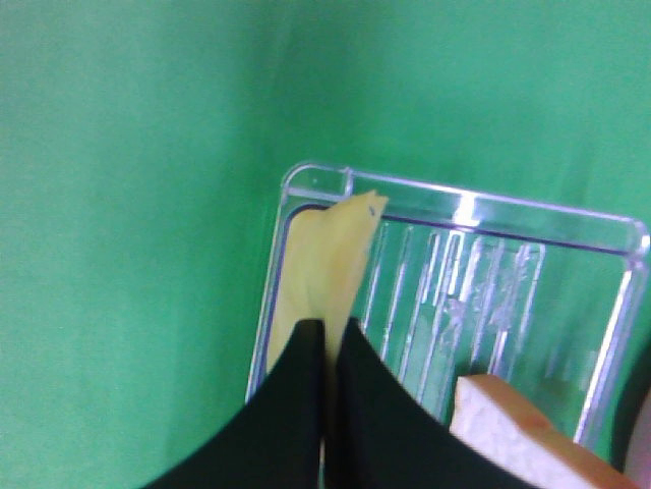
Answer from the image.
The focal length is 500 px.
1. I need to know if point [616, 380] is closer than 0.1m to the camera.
No.
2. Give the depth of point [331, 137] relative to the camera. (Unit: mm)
Roughly 203mm from the viewpoint.
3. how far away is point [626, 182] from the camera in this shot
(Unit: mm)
About 231mm from the camera.
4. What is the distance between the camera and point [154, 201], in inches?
Its depth is about 7.7in.
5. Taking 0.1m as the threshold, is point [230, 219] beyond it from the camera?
Yes.
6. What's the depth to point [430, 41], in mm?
I'd say 201mm.
